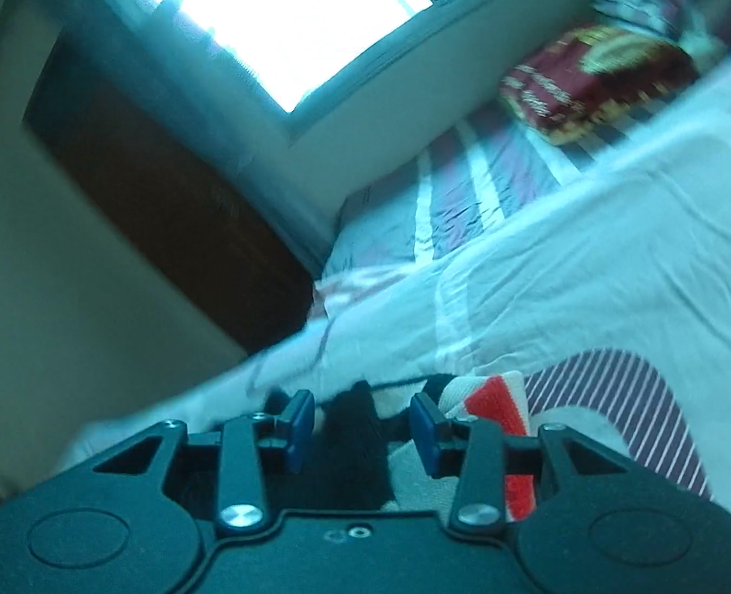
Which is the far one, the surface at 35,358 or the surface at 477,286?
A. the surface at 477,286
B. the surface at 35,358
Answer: B.
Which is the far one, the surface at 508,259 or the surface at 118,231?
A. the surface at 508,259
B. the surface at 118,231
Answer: B.
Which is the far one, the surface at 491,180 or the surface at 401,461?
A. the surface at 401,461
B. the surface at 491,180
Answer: B.
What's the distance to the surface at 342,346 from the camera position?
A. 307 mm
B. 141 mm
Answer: A.
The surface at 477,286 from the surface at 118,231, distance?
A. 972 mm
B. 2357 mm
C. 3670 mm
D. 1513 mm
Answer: B.
